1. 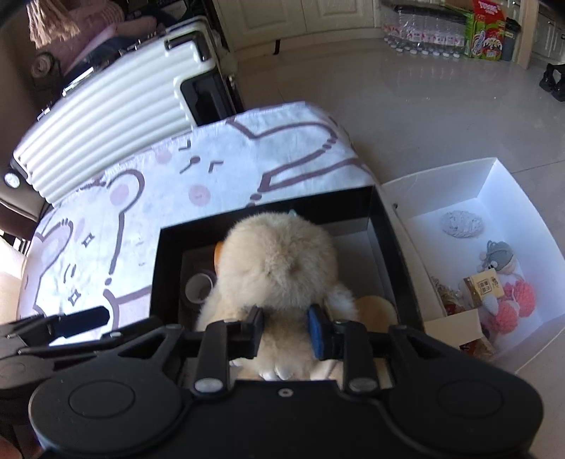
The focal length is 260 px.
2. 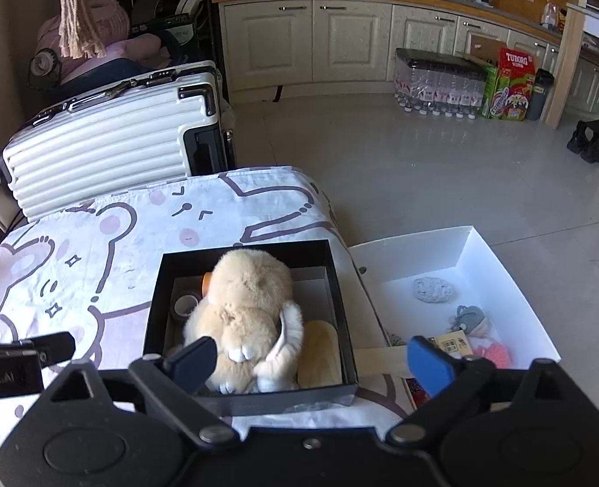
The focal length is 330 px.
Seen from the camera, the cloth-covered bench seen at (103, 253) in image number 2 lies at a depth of 46.2 cm.
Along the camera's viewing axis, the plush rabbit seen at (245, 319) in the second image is 28.2 cm out.
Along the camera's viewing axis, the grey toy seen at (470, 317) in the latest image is 50.6 cm out.
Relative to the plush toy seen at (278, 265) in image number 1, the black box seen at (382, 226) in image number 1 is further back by 5.0 cm.
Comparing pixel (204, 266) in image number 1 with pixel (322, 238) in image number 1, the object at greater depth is pixel (204, 266) in image number 1.
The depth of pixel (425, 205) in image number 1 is 41.7 cm.
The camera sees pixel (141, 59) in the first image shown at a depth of 27.6 cm.
